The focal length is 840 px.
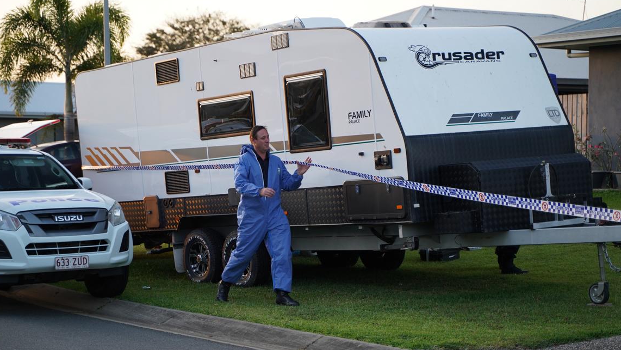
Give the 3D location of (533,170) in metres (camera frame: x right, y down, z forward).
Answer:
(2.28, -0.04, 8.66)

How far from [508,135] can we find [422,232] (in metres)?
1.42

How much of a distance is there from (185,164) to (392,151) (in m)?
3.50

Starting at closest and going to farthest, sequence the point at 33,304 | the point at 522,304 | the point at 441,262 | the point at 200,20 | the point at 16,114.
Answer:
the point at 522,304 → the point at 33,304 → the point at 441,262 → the point at 16,114 → the point at 200,20

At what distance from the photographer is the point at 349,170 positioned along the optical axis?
9.09m

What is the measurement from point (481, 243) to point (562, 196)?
0.98 metres

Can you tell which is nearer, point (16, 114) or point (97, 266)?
point (97, 266)

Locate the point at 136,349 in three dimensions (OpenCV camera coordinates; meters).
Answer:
(-1.51, 1.51, 7.28)

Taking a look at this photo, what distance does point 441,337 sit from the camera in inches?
272

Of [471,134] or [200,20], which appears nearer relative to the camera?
[471,134]

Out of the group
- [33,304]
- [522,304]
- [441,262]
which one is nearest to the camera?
[522,304]

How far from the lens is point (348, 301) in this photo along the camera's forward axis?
908cm

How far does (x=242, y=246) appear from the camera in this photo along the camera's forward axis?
881 cm

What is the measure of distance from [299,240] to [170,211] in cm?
208

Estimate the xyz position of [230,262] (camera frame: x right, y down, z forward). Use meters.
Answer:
(-0.85, 0.93, 8.89)

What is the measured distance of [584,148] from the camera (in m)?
18.1

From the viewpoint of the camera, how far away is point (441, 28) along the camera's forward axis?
368 inches

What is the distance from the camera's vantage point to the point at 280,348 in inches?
287

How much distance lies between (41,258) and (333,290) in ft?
10.9

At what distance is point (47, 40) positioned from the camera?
26054mm

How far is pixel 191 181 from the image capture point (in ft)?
36.1

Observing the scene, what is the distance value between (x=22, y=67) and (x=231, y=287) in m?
17.9
